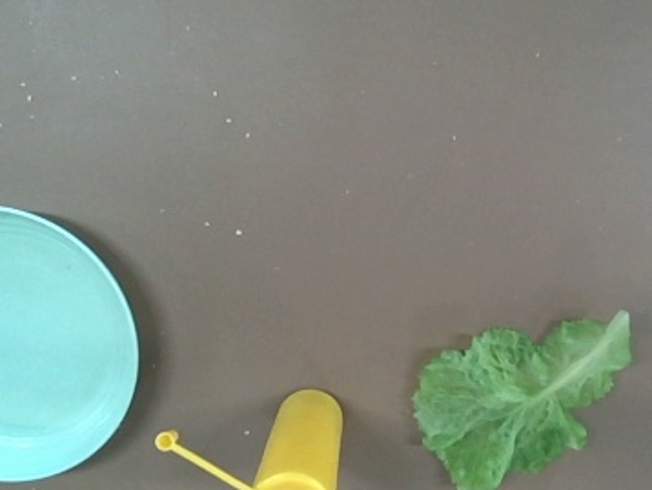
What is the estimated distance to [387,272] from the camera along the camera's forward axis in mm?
498

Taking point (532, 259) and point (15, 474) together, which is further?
point (15, 474)

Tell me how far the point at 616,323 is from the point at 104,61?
1.278 ft

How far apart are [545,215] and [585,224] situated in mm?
29

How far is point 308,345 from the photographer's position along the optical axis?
1.683ft

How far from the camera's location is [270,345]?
516 millimetres

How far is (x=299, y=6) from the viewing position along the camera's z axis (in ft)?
1.575

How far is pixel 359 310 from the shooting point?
505mm

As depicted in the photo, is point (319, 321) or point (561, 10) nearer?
point (561, 10)

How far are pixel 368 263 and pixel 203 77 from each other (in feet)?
0.556

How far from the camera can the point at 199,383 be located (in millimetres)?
528

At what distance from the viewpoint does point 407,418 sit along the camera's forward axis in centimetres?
51.3

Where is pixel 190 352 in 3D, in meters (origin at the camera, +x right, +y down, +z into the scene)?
(-0.097, 0.078, 0.525)

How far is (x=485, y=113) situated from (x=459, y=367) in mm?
177

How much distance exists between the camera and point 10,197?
52.6 cm

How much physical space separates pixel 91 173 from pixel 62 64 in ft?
0.248

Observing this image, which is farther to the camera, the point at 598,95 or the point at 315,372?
the point at 315,372

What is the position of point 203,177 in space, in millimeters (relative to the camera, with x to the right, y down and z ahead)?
(-84, -46, 505)

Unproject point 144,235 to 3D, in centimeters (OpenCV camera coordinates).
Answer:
(-12.6, -0.6, 51.7)

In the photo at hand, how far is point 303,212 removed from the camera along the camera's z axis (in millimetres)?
499

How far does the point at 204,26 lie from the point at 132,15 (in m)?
0.050
